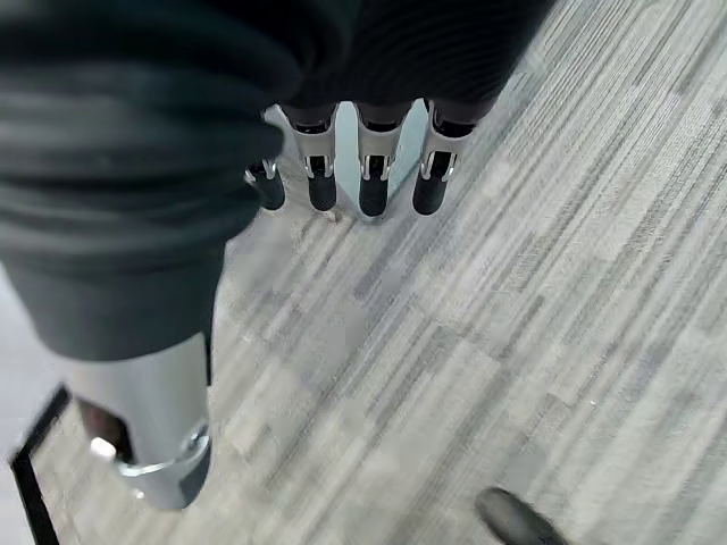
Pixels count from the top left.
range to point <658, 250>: 0.572 m
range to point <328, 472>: 0.689 m
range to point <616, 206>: 0.616 m
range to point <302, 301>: 0.824 m
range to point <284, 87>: 0.065 m
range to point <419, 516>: 0.605 m
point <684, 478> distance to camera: 0.481 m
